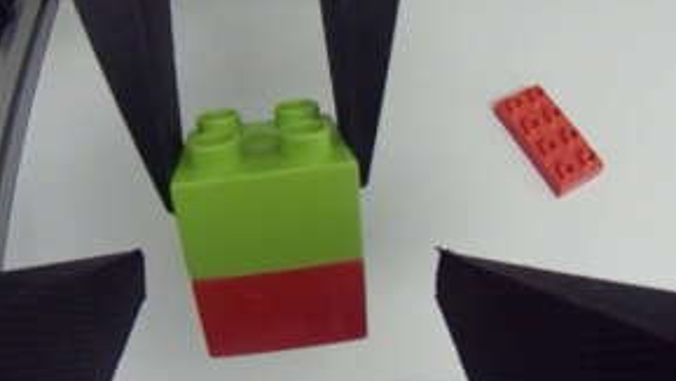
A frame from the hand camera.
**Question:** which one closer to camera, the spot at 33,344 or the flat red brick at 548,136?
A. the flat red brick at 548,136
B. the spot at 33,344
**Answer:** B. the spot at 33,344

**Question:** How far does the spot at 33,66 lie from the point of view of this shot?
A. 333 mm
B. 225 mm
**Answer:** A. 333 mm

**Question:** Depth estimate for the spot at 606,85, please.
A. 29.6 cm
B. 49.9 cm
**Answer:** A. 29.6 cm

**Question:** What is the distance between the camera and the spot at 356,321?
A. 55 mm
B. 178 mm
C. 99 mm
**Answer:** C. 99 mm

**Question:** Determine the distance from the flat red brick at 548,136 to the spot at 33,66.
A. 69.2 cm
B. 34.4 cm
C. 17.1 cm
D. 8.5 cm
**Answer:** B. 34.4 cm

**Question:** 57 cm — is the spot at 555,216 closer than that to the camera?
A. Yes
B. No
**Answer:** A. Yes

